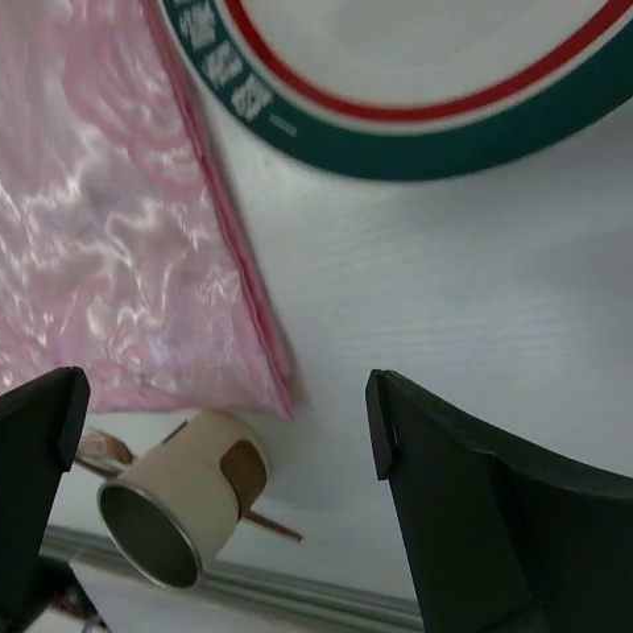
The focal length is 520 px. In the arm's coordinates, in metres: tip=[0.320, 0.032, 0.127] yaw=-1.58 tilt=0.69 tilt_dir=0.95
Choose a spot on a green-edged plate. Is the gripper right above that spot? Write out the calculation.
Green-edged plate: at (392, 148)
Spot straight below the gripper: (373, 258)
Error right in the picture ~ 0.008 m
Error up in the picture ~ 0.051 m
Picture right, in the arm's axes = (cos(yaw), sin(yaw)) = (cos(-1.58), sin(-1.58)) = (-0.009, -1.000)
Picture up, in the arm's axes = (-sin(yaw), cos(yaw)) = (1.000, -0.009)
Move = error right * picture right + error up * picture up = 0.008 * (-0.009, -1.000) + 0.051 * (1.000, -0.009) = (0.051, -0.008) m
Goal = tip + move = (0.320, 0.032) + (0.051, -0.008) = (0.371, 0.024) m
Distance to move = sqrt(0.051**2 + (-0.008)**2) = 0.052 m
Lined up (within 0.02 m)? 0.052 >= 0.02, so no
